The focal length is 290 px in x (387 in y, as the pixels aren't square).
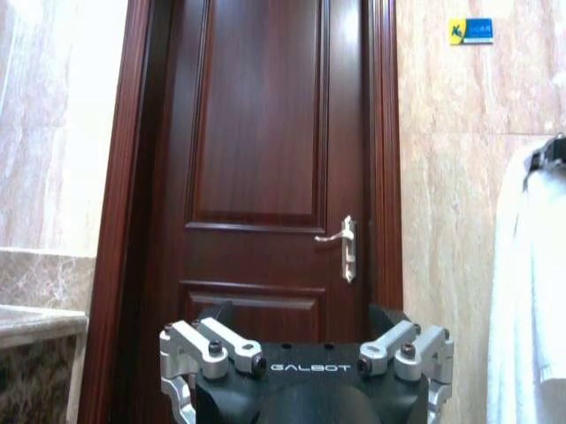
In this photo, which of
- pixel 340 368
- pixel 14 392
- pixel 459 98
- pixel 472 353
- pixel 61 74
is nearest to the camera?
pixel 340 368

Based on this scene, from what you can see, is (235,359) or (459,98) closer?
(235,359)

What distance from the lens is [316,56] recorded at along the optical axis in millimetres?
976

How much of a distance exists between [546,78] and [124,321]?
1.310m

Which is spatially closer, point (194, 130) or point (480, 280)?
point (480, 280)

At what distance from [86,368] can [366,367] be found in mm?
896

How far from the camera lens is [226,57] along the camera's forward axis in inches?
39.17

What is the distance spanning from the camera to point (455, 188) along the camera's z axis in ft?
2.592

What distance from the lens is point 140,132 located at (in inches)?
34.55

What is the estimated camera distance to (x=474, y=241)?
765mm

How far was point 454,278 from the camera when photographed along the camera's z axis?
0.755 m

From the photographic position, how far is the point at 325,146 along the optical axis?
931mm

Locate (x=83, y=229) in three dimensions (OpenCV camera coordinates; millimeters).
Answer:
(-606, 28, 840)

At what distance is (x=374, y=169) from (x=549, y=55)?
563 millimetres

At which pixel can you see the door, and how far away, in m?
[264, 176], 0.930 m

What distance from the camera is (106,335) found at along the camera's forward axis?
77.6 cm

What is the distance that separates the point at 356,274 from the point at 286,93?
0.499m

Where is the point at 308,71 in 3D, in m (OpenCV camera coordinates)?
(0.063, -0.368, 0.971)
